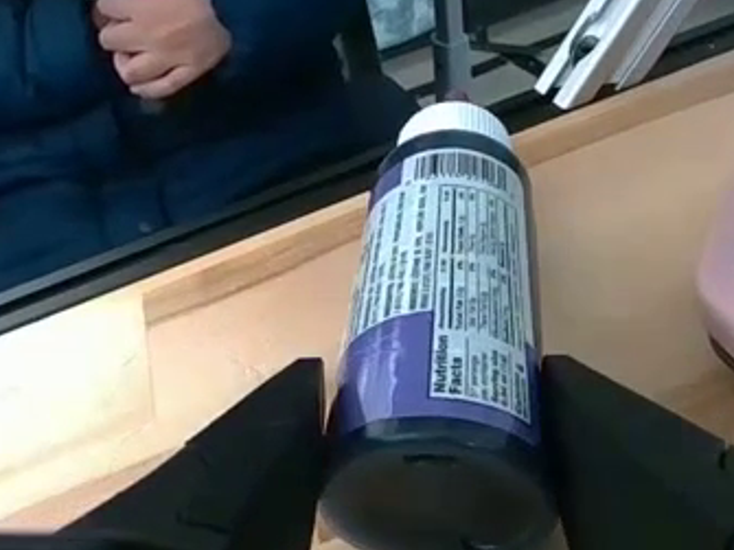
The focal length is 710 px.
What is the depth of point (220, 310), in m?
0.173
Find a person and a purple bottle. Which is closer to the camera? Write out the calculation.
Person: at (60, 36), depth ≈ 55.7 cm
Purple bottle: at (437, 331), depth ≈ 10.0 cm
Compare the depths: 10.0 < 55.7
Closer: purple bottle
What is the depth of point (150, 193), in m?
0.597
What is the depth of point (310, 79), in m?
0.688
